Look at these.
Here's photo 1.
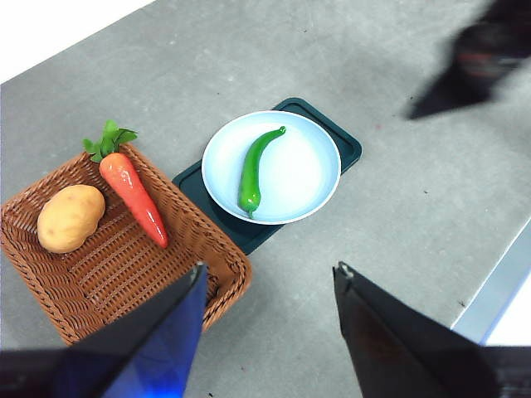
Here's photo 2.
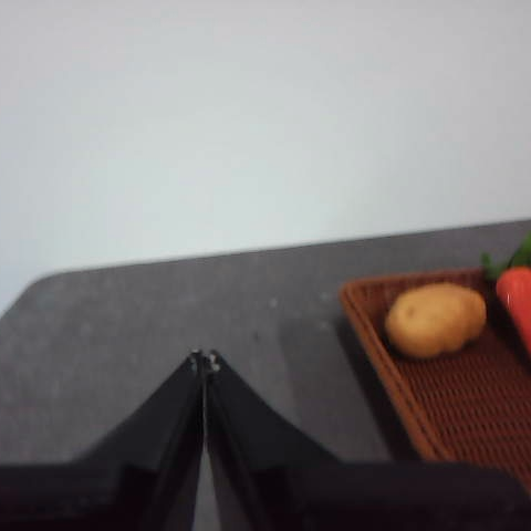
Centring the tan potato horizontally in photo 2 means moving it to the left.
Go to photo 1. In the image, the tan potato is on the left.
